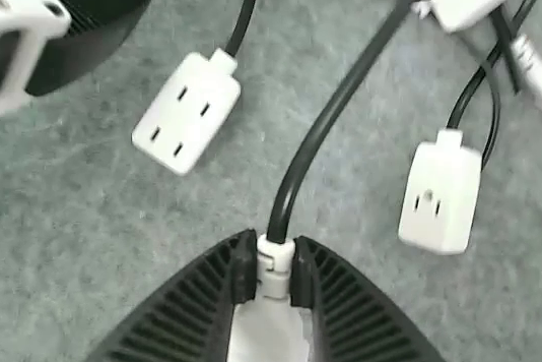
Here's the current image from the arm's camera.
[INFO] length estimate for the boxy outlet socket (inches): 2.4
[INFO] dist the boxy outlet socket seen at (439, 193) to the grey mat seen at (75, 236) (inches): 7.1
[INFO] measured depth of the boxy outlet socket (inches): 8.7
